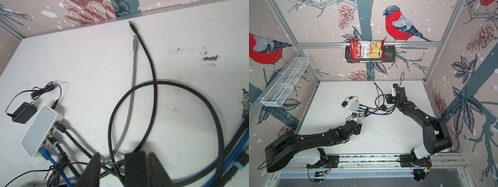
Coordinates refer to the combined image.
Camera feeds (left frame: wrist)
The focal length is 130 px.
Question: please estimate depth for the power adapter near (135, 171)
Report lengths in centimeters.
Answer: 20.3 cm.

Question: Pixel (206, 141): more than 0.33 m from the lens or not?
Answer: No.

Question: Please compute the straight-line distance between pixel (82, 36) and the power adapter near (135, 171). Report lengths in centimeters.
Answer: 40.6 cm.

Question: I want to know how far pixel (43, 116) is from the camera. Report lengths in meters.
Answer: 0.336 m.

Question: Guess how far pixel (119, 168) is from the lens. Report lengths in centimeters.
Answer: 24.3 cm.

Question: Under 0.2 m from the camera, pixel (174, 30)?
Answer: No.

